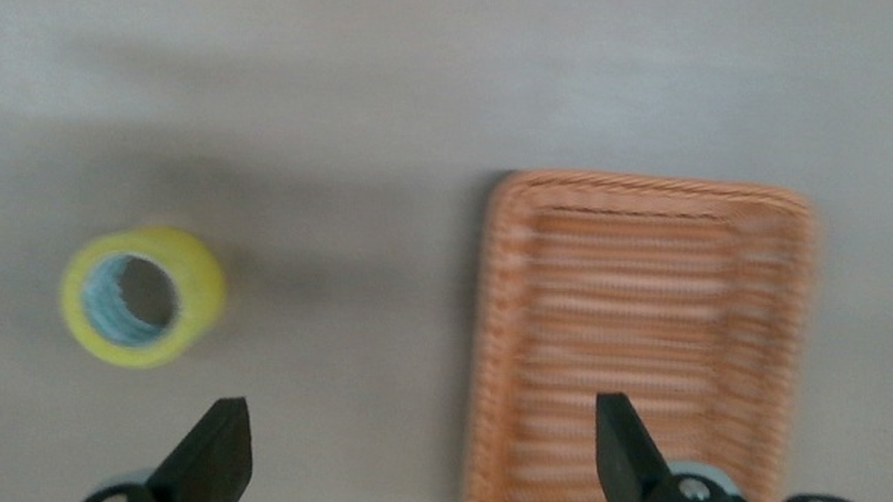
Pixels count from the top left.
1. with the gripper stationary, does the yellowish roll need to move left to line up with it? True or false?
False
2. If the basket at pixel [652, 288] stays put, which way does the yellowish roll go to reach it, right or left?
Right
